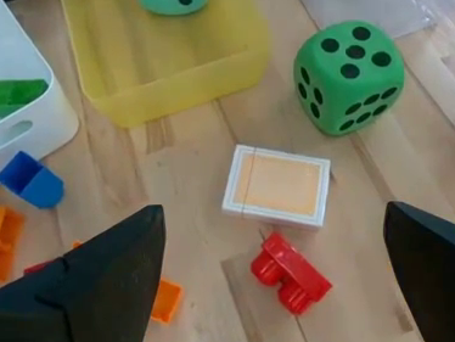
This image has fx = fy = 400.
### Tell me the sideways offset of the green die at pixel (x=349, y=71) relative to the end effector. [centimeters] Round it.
About 8 centimeters right.

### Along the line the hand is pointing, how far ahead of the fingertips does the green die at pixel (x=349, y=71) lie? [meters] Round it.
Something like 0.25 meters.

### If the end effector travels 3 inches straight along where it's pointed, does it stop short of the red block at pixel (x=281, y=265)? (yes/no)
Yes

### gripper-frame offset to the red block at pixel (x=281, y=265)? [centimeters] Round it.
Go 2 centimeters right, 14 centimeters down and 18 centimeters forward.

